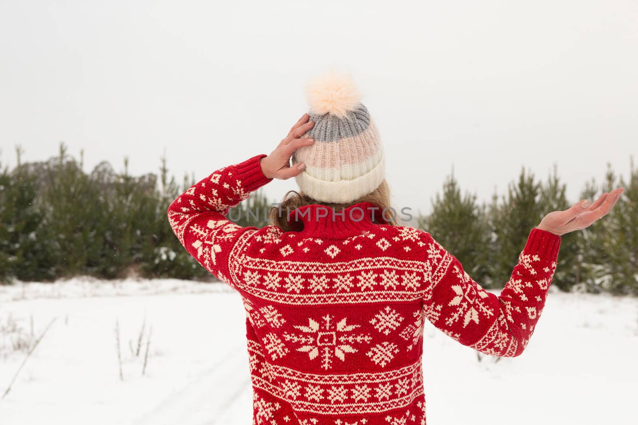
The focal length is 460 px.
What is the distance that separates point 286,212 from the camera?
53.8 inches

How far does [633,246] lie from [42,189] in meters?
18.7

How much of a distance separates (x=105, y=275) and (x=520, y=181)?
1239cm

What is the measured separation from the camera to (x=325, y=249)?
44.9 inches

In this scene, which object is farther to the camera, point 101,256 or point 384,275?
point 101,256

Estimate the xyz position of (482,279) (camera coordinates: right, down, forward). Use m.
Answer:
(4.65, 1.90, 12.98)

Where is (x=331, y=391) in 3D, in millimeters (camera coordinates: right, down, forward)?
(34, 466, 1188)

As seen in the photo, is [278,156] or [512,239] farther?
[512,239]

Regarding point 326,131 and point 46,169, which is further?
point 46,169

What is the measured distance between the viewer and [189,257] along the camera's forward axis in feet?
46.9

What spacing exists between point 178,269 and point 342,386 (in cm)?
1376

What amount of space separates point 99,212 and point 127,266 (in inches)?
75.5

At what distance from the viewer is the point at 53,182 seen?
14906 mm

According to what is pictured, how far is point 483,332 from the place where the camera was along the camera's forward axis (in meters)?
1.11

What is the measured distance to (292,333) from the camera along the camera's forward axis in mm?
1196

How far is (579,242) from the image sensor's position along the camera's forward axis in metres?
11.8

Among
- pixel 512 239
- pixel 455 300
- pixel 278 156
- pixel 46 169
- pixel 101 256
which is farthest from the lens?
pixel 46 169

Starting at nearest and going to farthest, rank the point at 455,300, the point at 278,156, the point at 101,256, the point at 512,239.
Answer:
the point at 455,300 < the point at 278,156 < the point at 512,239 < the point at 101,256

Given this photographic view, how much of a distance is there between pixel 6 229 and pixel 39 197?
85.3 inches

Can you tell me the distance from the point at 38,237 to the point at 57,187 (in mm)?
1877

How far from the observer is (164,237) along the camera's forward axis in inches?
577

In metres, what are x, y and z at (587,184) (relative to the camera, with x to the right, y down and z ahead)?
(10.95, -1.14, 18.62)

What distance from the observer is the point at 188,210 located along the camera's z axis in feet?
4.66
